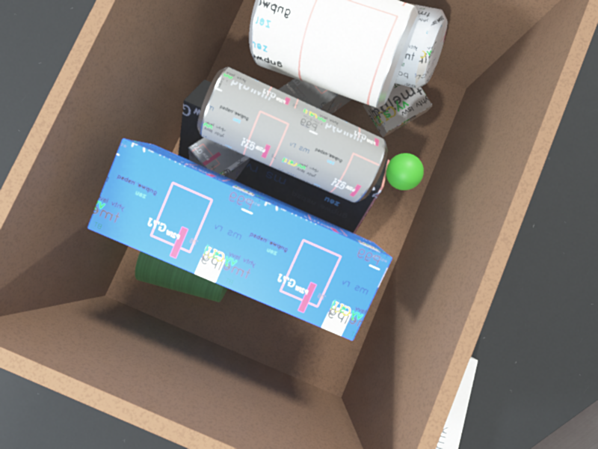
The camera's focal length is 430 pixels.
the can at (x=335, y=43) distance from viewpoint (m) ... 0.296
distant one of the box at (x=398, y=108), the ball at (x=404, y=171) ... box
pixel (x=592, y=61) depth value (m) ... 0.513
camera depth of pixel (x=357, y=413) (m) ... 0.390
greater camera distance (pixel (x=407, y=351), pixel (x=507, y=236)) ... pixel (x=407, y=351)
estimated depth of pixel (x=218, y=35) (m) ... 0.470
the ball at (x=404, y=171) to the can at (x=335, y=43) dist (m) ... 0.115
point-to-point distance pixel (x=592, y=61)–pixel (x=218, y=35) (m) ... 0.441
